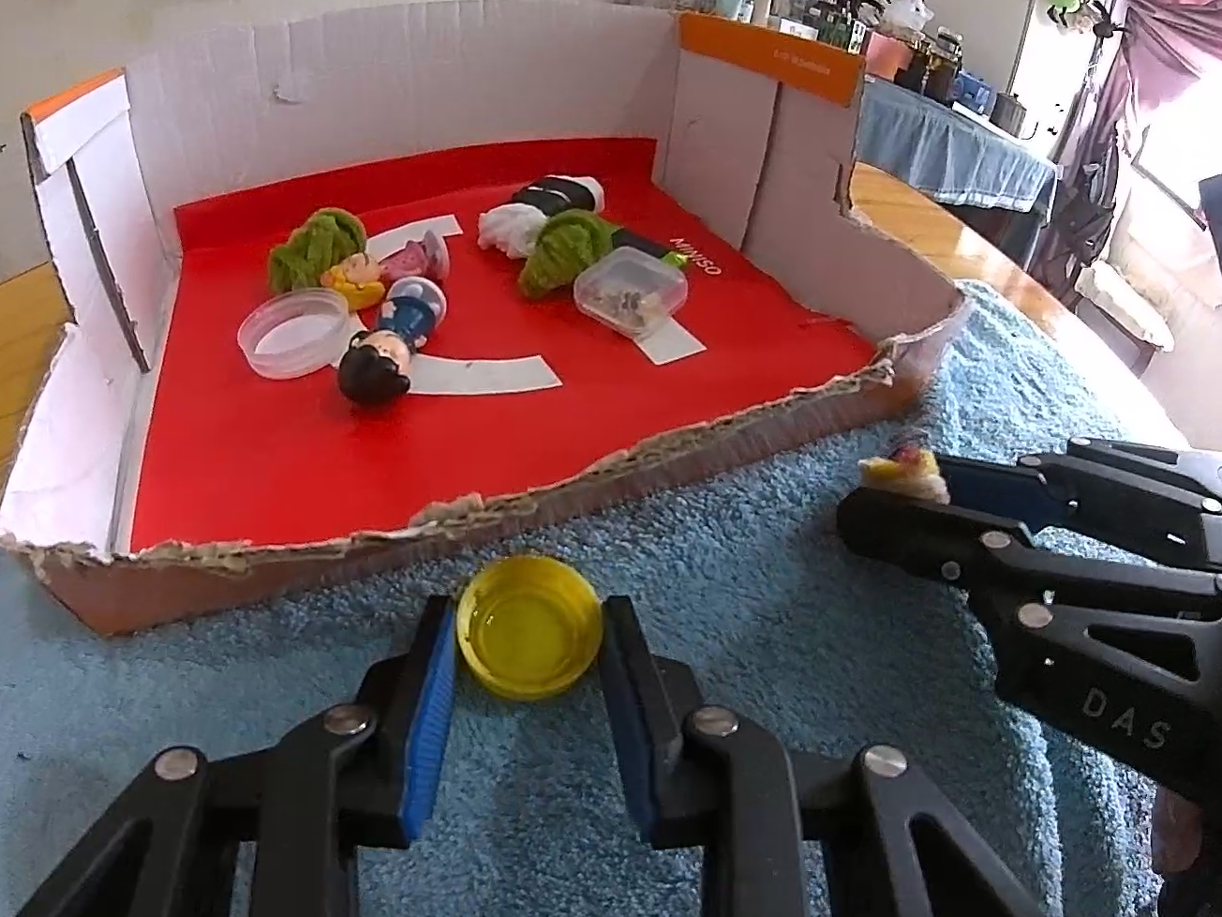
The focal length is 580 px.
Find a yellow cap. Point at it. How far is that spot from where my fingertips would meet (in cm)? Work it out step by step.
Where the fingertips would meet: pixel (528, 617), depth ≈ 13.1 cm
Yellow cap: pixel (529, 614), depth ≈ 11.8 cm
Ahead = object depth - fingertip depth = 11.8 - 13.1 = -1.3 cm
Right of the fingertips ≈ 0.0 cm
Down from the fingertips ≈ -0.4 cm
Total distance = √(ahead² + right² + down²) = √((-1.3)² + 0.0² + (-0.4)²) = 1.4 cm
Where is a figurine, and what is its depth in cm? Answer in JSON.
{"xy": [379, 361], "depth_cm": 15.1}
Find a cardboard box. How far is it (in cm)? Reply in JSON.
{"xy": [738, 119], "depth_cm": 22.1}
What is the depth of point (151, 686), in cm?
11.0
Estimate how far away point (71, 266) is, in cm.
12.8
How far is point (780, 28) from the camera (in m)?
0.863
